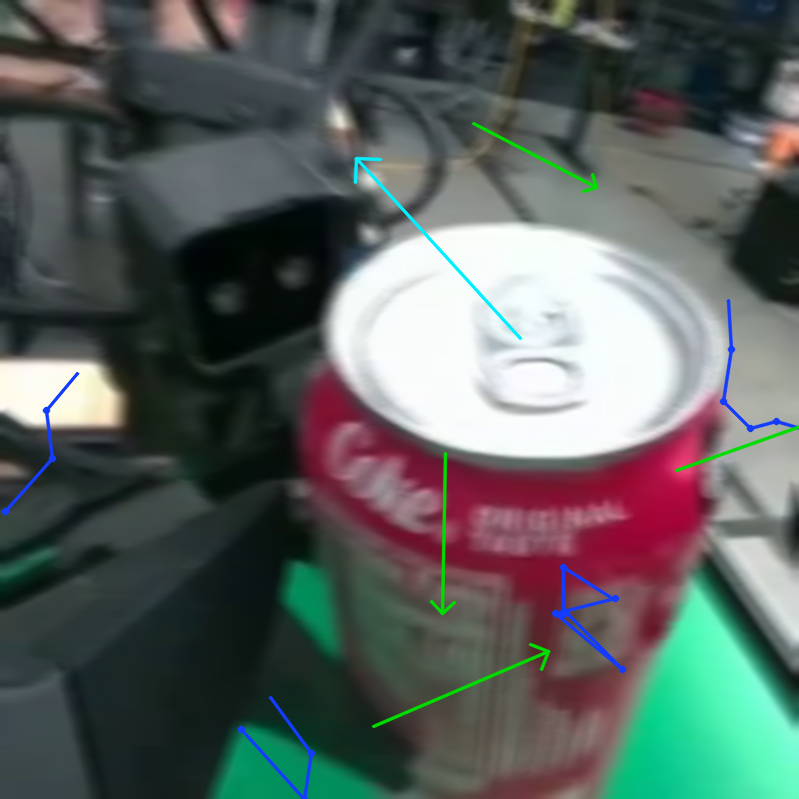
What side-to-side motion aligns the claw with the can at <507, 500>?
left 8 millimetres
